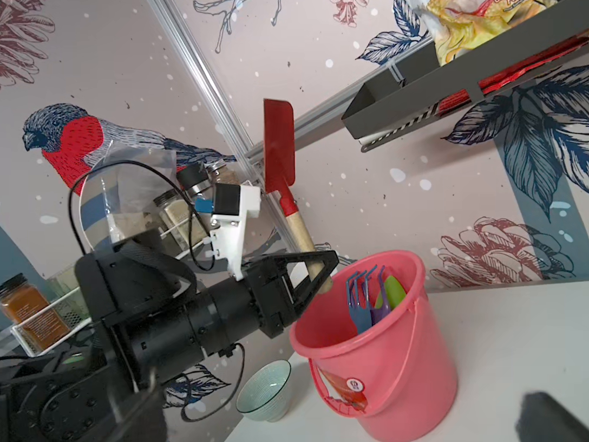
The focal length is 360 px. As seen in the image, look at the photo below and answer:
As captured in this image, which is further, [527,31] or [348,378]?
[348,378]

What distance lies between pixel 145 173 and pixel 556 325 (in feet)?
2.369

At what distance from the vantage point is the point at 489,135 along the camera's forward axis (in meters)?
0.584

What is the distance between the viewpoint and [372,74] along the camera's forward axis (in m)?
0.611

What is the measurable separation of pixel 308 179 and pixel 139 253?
1.961ft

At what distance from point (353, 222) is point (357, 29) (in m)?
0.400

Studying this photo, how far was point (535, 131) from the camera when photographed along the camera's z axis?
0.535 metres

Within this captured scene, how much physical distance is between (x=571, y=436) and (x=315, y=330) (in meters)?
0.517

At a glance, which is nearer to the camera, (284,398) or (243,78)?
(284,398)

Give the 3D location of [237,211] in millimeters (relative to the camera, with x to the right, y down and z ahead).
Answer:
(-55, -10, 378)

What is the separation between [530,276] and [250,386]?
567 millimetres

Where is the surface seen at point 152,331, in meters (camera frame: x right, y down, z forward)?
(-0.121, 0.088, 0.342)

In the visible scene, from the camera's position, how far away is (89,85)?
77.0 centimetres

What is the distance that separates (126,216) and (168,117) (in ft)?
0.921

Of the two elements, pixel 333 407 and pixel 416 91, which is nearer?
pixel 416 91

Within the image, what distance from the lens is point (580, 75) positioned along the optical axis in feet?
1.527

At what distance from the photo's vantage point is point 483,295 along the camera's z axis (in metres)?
0.639

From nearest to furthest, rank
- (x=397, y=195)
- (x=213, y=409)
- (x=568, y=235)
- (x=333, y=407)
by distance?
1. (x=333, y=407)
2. (x=568, y=235)
3. (x=397, y=195)
4. (x=213, y=409)

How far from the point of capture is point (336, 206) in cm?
87.5

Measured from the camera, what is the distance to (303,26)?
704mm

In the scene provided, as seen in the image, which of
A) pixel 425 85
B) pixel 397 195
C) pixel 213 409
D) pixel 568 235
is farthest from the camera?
pixel 213 409

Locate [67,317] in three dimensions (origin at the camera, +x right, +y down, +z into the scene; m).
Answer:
(-0.337, 0.133, 0.608)

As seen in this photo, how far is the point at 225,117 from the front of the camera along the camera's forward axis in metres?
0.916
